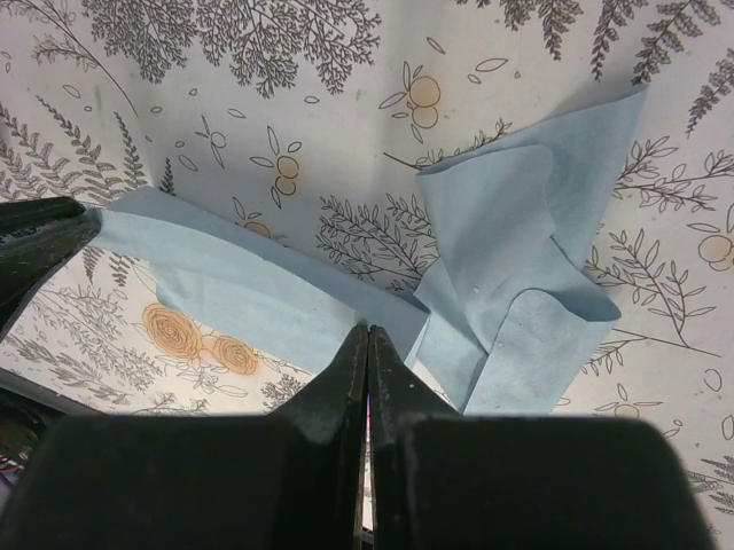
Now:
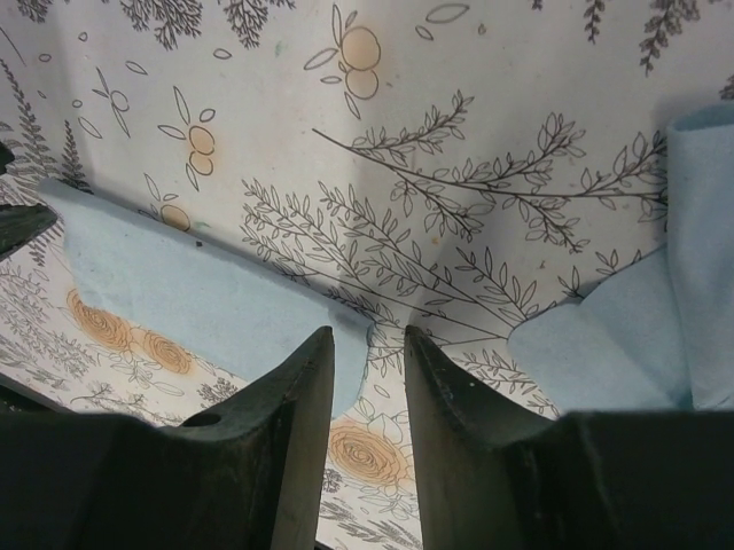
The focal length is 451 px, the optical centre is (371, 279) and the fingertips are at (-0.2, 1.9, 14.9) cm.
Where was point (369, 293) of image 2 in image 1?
[426, 283]
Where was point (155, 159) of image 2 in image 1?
[244, 185]
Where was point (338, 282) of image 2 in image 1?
[400, 275]
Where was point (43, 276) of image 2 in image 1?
[121, 295]
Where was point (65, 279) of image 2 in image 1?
[144, 296]
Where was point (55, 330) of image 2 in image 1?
[126, 346]
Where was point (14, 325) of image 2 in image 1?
[84, 345]
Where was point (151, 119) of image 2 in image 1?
[245, 153]
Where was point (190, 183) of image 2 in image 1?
[274, 203]
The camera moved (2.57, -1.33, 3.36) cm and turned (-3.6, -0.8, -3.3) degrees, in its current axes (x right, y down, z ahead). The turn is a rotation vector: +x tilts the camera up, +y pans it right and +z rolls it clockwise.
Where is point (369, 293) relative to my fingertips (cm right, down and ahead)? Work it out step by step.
In image 1: (426, 283)
Lens distortion: small
Corrected for the turn = (426, 283) rotated by (3.6, 0.8, 3.3) degrees = (433, 258)
Shift in x = 433 - 369 = 64 px
Pixels from centre = 433 - 371 = 62 px
Depth = (focal length × move right - pixels from centre × move ahead) / shift = (451 × 2.57 - 62 × 3.36) / 64 = (1159.07 - 208.32) / 64 = 950.75 / 64 = 14.9 cm
Right of the camera = (x - centre x) × depth / focal length = (369 - 371) × 14.9 / 451 = -0.1 cm
Down from the camera = (y - centre y) × depth / focal length = (293 - 279) × 14.9 / 451 = 0.5 cm
From the fingertips = (right, down, depth) - fingertips = (-0.1, 0.5, 14.9) - (-0.2, 1.9, 14.9) = (0.1, -1.4, 0.0) cm
Between the fingers? maybe
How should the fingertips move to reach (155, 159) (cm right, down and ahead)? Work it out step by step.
In image 1: (244, 185)
Lens distortion: small
Corrected for the turn = (244, 185) rotated by (3.6, 0.8, 3.3) degrees = (255, 148)
Shift in x = 255 - 155 = 100 px
Pixels from centre = 255 - 371 = -116 px
Depth = (focal length × move right - pixels from centre × move ahead) / shift = (451 × 2.57 - (-116) × 3.36) / 100 = (1159.07 - (-389.76)) / 100 = 1548.83 / 100 = 15.5 cm
Right of the camera = (x - centre x) × depth / focal length = (155 - 371) × 15.5 / 451 = -7.4 cm
Down from the camera = (y - centre y) × depth / focal length = (159 - 279) × 15.5 / 451 = -4.1 cm
From the fingertips = (right, down, depth) - fingertips = (-7.4, -4.1, 15.5) - (-0.2, 1.9, 14.9) = (-7.2, -6.0, 0.6) cm
Between the fingers? no
